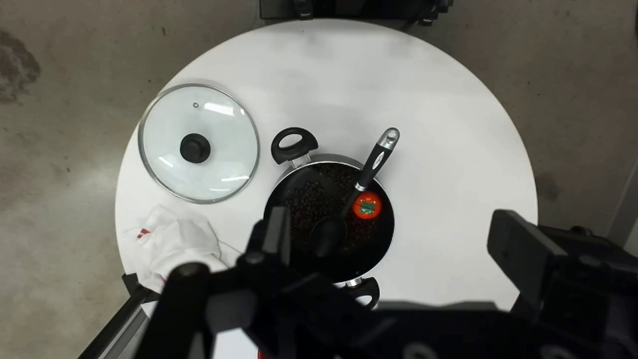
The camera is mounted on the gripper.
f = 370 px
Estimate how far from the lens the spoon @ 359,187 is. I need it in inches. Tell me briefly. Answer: Roughly 23.3 inches.
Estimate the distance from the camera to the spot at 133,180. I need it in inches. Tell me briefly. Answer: Maybe 31.2 inches.
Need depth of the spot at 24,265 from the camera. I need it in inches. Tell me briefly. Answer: 68.8 inches.
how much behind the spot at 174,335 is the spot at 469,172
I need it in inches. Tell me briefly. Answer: Roughly 26.2 inches farther from the camera.
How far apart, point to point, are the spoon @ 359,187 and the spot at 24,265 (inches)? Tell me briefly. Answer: Roughly 75.3 inches in a straight line.
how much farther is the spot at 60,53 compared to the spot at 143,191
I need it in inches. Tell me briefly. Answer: 26.0 inches.
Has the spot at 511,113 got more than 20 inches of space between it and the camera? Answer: yes
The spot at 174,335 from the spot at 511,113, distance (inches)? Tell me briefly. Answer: About 58.7 inches apart.
